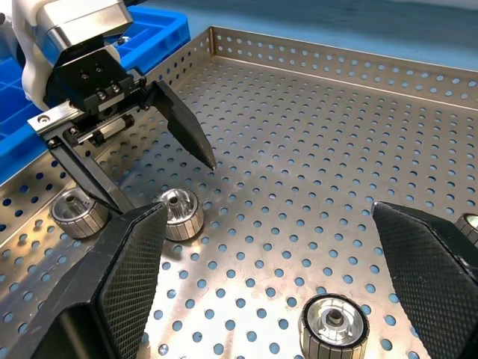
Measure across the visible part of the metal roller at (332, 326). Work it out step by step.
Physical span ≈ 3.6 cm
Edge pixels: (300, 326), (368, 326)
Span in pixels = 368 − 300 = 68 px
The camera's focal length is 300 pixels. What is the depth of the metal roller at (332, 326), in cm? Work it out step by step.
Distance from the camera = focal length × physical span / span in pixels = 300 × 3.6 / 68 = 15.9 cm
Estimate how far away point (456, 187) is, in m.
0.246
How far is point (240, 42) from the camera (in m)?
0.392
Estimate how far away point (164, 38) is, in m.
0.338
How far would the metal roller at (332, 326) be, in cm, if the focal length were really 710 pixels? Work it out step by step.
Distance from the camera = focal length × physical span / span in pixels = 710 × 3.6 / 68 = 37.6 cm
